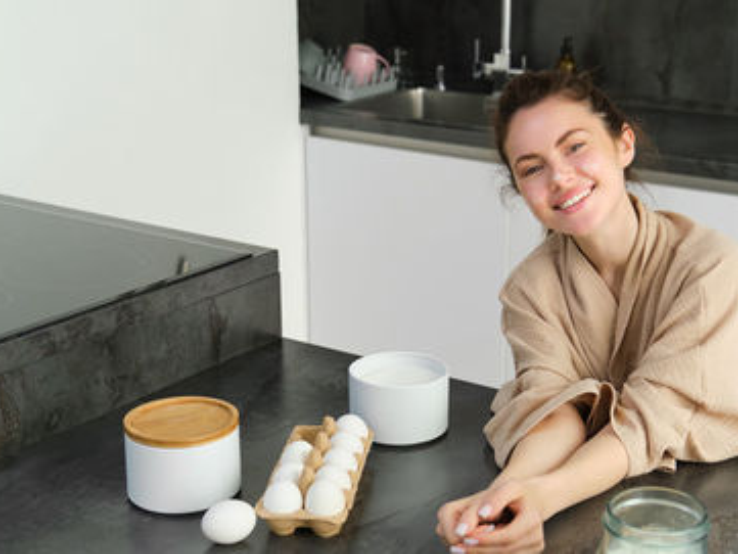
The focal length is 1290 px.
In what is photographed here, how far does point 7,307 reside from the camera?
1.49 metres

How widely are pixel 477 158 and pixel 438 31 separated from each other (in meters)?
0.65

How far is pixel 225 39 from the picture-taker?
2.71 m

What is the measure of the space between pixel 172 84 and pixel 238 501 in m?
1.52

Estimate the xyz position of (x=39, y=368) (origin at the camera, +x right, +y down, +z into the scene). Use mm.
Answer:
(-357, 100, 1430)

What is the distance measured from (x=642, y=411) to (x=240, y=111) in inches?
65.1

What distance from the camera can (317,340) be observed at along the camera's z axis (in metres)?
3.20

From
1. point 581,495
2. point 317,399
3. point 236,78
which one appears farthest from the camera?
point 236,78

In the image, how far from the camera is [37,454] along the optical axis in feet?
4.63

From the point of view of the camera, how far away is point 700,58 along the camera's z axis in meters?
2.99

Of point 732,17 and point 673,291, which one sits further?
point 732,17

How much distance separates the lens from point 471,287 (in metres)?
2.89

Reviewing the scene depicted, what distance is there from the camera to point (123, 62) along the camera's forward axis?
8.04 ft

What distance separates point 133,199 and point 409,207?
2.20 feet

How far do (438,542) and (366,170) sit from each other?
72.5 inches

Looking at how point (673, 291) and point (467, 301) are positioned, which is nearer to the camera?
point (673, 291)

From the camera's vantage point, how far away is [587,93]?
1.44 m

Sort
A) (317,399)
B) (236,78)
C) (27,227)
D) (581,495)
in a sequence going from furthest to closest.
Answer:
(236,78) > (27,227) > (317,399) > (581,495)

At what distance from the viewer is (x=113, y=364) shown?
1.52m

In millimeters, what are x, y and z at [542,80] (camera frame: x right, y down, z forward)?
(196, -221, 1443)

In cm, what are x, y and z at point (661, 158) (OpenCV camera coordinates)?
(59, -24, 256)

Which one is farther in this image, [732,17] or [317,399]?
[732,17]

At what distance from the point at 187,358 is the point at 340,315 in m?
1.54
